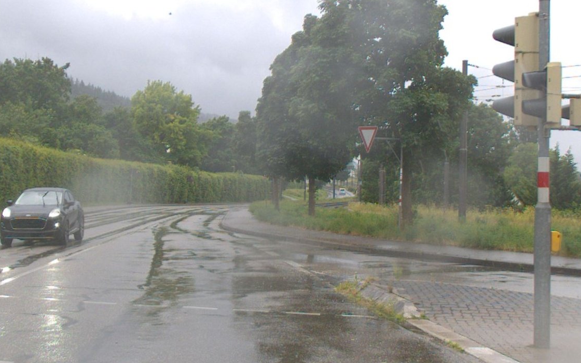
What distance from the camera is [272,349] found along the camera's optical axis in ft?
26.9

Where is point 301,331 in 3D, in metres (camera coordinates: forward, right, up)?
(9.31, 0.12, -1.58)

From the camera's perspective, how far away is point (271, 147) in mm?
37655

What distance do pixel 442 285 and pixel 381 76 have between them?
542 inches

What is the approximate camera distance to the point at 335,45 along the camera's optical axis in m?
27.3

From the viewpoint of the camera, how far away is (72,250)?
65.8 ft

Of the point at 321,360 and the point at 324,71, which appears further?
the point at 324,71

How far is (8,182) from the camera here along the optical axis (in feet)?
153

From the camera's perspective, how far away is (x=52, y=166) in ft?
187

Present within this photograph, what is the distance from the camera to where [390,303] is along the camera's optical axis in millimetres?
11371

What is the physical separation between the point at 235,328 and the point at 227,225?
1069 inches

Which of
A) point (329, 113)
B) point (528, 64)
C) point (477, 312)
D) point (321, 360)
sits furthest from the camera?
point (329, 113)

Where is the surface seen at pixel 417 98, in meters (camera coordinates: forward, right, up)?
(25.77, 3.82, 2.39)

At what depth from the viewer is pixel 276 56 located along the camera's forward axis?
1518 inches

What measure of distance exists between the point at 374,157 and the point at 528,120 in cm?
2092

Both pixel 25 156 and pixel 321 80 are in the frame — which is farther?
pixel 25 156

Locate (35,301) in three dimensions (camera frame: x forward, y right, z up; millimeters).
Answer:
(10885, -3381, -1515)

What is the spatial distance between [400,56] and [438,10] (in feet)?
9.00

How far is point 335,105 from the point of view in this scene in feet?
88.1

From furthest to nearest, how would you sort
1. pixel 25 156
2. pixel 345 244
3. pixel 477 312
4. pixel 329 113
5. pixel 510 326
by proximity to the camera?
1. pixel 25 156
2. pixel 329 113
3. pixel 345 244
4. pixel 477 312
5. pixel 510 326

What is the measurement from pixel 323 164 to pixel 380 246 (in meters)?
13.8

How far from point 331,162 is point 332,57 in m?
10.8

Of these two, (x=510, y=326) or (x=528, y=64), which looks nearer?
(x=528, y=64)
